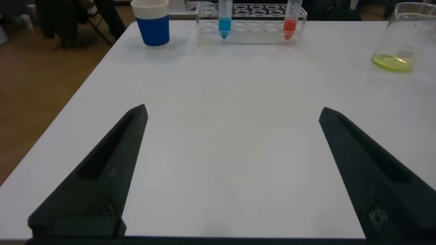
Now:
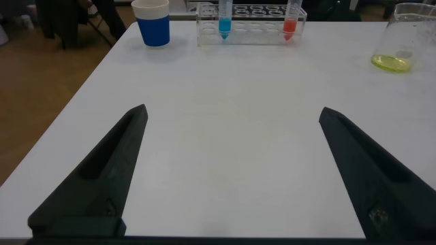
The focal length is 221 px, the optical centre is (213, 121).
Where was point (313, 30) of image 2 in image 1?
[314, 29]
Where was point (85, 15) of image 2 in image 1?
[85, 14]
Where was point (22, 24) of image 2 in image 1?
[22, 23]
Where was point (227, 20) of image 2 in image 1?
[227, 19]
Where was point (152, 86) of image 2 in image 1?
[151, 86]
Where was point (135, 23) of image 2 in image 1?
[135, 23]
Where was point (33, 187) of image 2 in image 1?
[32, 187]
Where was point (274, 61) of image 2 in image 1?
[274, 61]
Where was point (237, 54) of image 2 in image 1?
[237, 54]
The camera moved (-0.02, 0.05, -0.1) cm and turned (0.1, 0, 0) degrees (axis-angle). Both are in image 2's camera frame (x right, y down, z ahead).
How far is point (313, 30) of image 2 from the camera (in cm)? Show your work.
Same point in image 1: (314, 29)
Lens distortion: small
Without the rotation = (314, 29) rotated by (-0.1, 0, 0) degrees = (314, 29)
Disparity in x = 314 − 313 = 1 px, too small to triangulate
Depth ≈ 58.3 cm
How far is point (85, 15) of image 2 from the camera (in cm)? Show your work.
Same point in image 1: (85, 14)
Lens distortion: small
Without the rotation = (85, 14) rotated by (-0.1, 0, 0) degrees = (85, 14)
Disparity in y = 14 − 15 = -1 px, too small to triangulate
Depth ≈ 213.6 cm
